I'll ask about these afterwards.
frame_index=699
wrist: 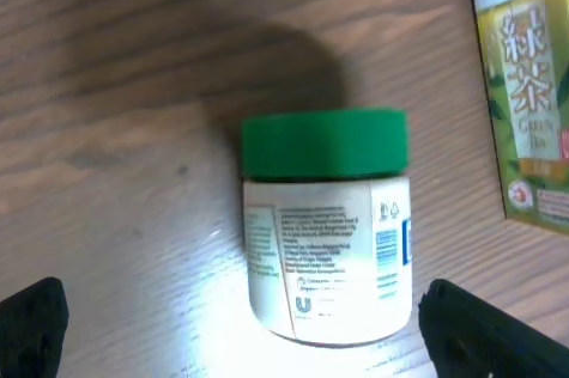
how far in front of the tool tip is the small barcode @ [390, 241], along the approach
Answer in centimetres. approx. 3.9 cm
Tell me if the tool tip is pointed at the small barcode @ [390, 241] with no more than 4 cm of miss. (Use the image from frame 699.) no
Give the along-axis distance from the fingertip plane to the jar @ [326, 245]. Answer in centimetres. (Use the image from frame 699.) approx. 3.7 cm
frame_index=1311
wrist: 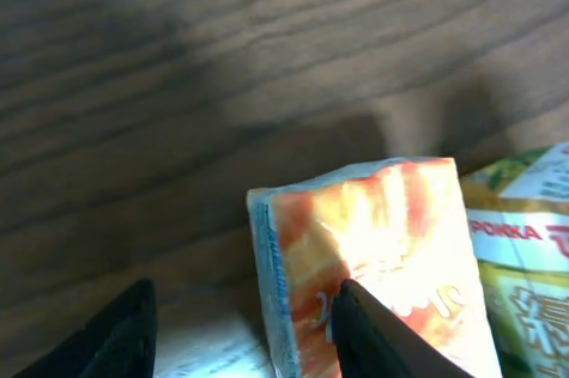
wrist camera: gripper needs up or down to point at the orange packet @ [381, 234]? up
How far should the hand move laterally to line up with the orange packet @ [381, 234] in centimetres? right: 3.4 cm
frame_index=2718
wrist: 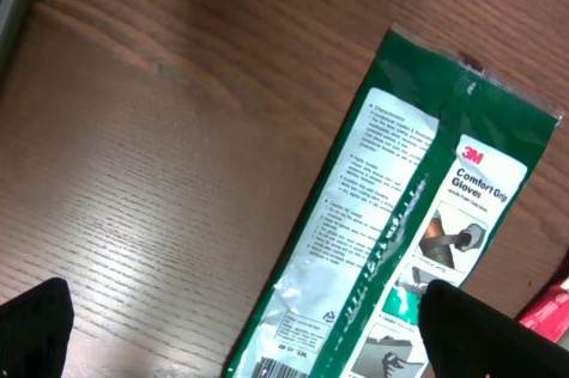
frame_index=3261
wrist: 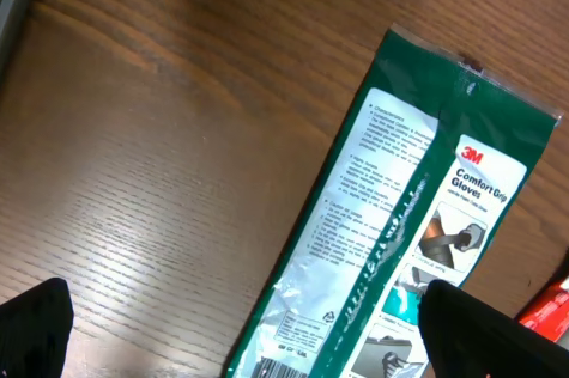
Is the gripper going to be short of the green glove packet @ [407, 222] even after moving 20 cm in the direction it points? no
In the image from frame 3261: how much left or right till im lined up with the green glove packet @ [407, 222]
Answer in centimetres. right: 11.0 cm
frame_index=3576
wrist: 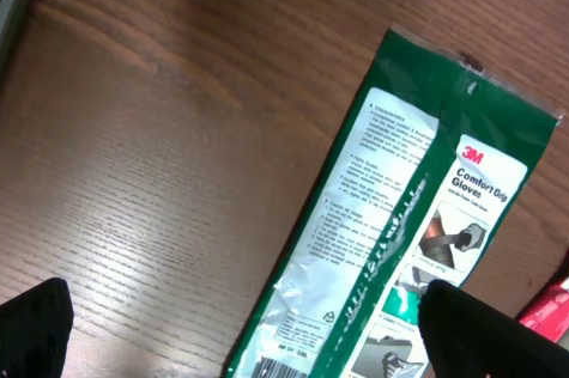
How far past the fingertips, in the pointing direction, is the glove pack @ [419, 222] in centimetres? approx. 14.3 cm
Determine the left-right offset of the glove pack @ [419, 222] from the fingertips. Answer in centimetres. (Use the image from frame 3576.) right: 11.8 cm
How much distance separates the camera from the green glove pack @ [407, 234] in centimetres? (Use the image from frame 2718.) approx. 25.7 cm
